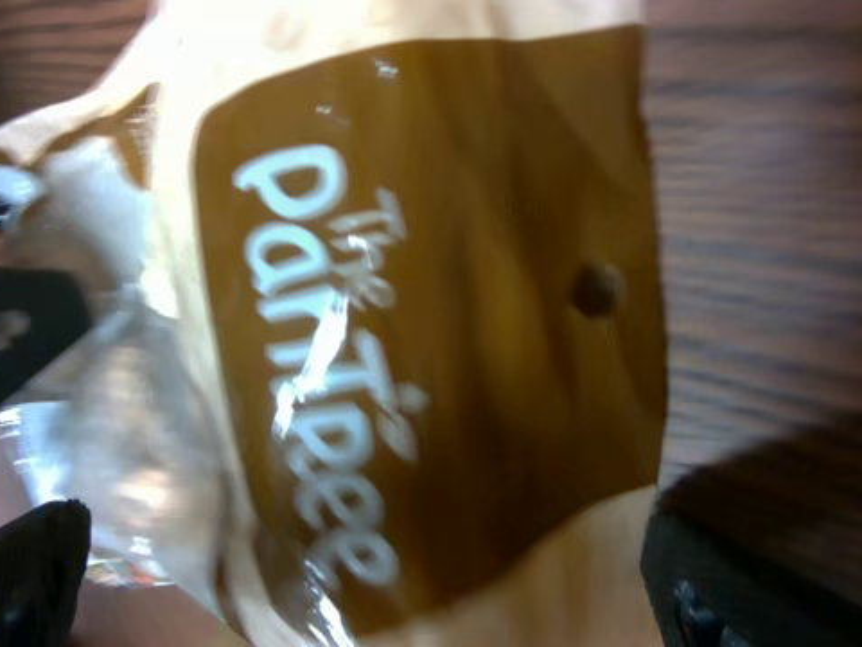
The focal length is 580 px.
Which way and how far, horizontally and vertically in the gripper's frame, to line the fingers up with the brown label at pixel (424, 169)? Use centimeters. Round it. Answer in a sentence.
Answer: The sideways and vertical offset from the gripper's axis to the brown label at pixel (424, 169) is 1 cm to the right and 6 cm up.
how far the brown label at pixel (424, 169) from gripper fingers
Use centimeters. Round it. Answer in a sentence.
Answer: Measured at the fingertips, my distance to the brown label at pixel (424, 169) is 6 cm.
